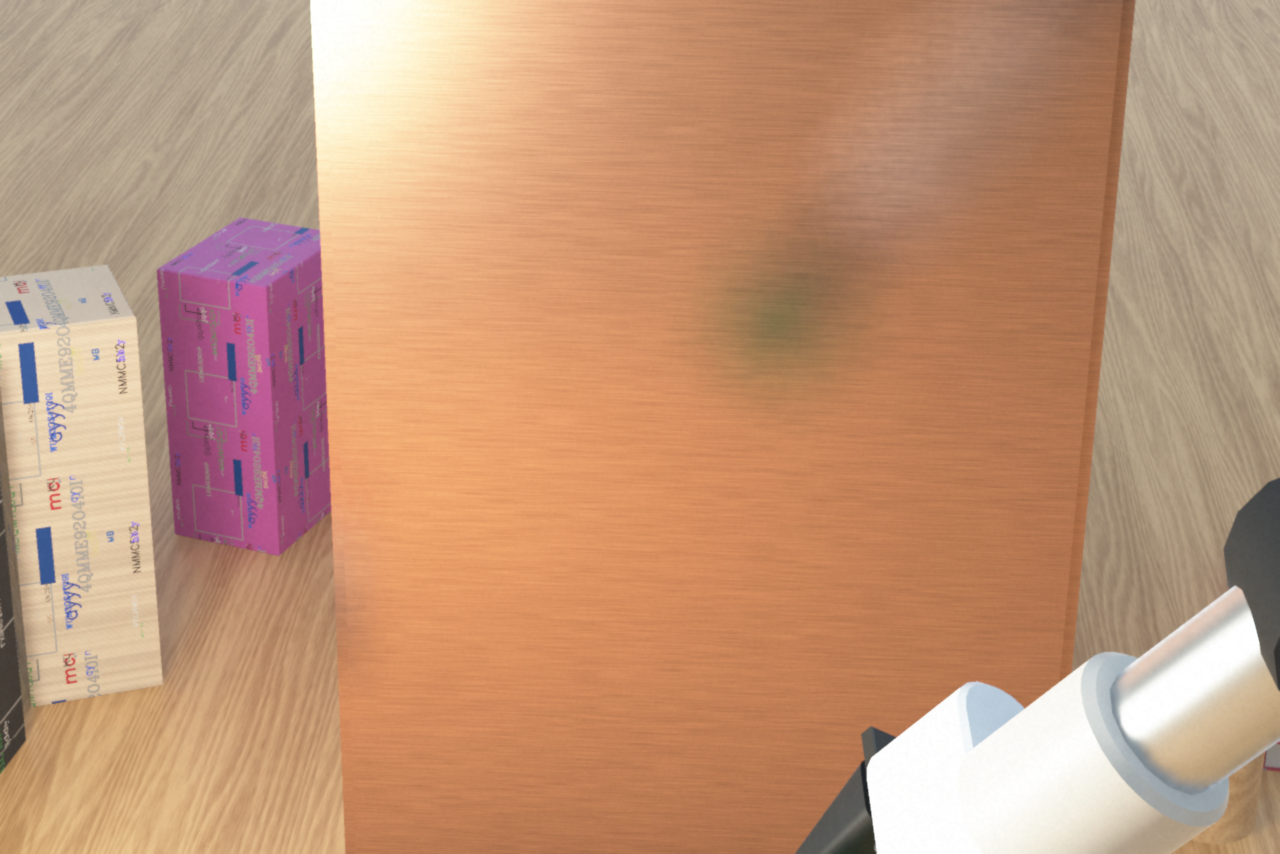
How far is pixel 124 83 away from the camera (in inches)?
89.32

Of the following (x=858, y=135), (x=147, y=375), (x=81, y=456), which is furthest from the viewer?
(x=147, y=375)

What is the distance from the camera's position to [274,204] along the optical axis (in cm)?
199.1

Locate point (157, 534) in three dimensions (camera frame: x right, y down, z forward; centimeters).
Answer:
(-27.6, 6.2, 148.5)

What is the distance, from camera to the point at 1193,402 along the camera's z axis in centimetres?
167.4

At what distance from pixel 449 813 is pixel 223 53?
4.367 feet

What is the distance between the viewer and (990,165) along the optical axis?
1.023 metres

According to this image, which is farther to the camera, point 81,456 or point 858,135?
point 81,456

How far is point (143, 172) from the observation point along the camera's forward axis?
2.055 metres

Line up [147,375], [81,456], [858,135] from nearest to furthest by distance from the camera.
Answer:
[858,135] → [81,456] → [147,375]

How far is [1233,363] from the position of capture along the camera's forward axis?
1.733m

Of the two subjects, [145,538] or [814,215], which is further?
[145,538]

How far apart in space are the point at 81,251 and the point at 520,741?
871mm

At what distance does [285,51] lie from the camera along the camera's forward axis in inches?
93.07

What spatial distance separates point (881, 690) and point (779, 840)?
0.293 ft

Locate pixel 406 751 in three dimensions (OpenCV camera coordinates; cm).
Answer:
(-10.4, 14.4, 115.0)

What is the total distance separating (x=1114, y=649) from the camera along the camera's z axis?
137.8cm

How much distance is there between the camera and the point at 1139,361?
5.689ft

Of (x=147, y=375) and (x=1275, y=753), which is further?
(x=147, y=375)

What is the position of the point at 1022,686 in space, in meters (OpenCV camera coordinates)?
(0.165, 0.112, 1.120)

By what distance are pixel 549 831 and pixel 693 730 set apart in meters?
0.084

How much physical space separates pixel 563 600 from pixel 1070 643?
0.219 m

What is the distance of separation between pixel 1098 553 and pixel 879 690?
390 millimetres
